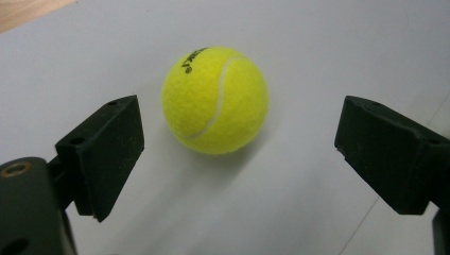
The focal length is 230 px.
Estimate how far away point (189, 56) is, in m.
0.13
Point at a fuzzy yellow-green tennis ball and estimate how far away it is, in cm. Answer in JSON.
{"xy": [214, 87], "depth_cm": 11.5}
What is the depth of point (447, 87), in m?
0.22
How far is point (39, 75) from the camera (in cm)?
17.9
